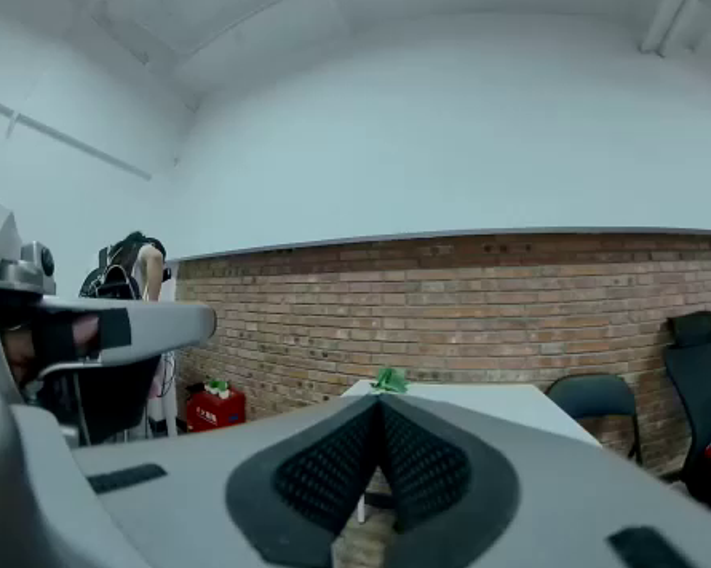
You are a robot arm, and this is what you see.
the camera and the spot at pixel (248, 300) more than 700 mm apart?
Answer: Yes.
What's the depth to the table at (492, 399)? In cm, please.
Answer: 74.9 cm.
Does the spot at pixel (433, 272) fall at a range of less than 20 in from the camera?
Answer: No.
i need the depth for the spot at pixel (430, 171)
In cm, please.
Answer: 96.8 cm.
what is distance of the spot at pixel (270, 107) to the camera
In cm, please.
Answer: 140.6 cm.
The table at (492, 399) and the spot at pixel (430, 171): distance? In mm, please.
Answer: 967 mm.
